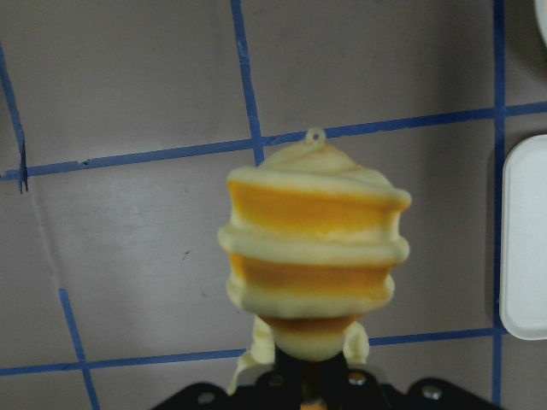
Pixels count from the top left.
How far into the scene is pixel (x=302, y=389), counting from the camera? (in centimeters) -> about 12.6 cm
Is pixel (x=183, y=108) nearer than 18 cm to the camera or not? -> no
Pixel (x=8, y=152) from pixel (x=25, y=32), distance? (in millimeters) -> about 123 mm
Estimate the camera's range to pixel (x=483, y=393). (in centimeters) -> about 46.2 cm
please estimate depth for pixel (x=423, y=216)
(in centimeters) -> about 41.3 cm
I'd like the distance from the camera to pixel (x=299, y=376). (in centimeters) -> about 11.8 cm
